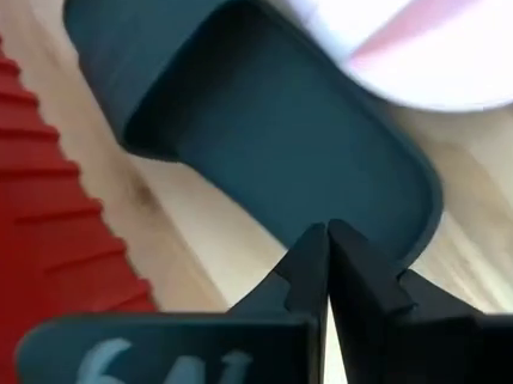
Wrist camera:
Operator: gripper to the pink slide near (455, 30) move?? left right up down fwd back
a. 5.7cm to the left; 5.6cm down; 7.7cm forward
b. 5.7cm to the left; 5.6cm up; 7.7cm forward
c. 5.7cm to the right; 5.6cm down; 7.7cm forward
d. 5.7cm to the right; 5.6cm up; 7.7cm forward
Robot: d
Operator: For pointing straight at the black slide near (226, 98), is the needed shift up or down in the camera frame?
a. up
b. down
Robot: a
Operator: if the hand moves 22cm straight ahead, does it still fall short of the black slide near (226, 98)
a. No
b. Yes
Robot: a
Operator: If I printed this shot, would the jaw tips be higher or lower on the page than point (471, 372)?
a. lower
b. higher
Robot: b
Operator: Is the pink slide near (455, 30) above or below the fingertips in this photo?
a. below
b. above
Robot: b
